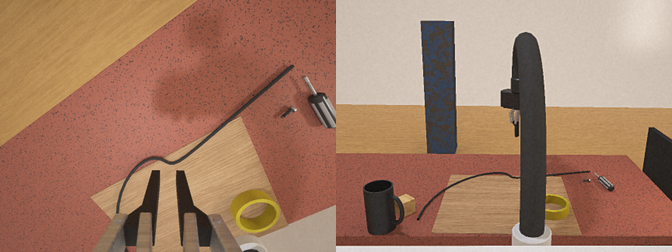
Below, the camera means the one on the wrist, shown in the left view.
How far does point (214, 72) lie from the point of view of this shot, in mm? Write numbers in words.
two hundred five millimetres
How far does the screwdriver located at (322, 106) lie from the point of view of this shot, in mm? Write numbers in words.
two hundred three millimetres
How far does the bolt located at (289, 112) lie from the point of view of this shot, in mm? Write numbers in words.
two hundred sixteen millimetres
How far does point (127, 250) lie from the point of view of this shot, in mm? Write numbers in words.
three hundred nineteen millimetres
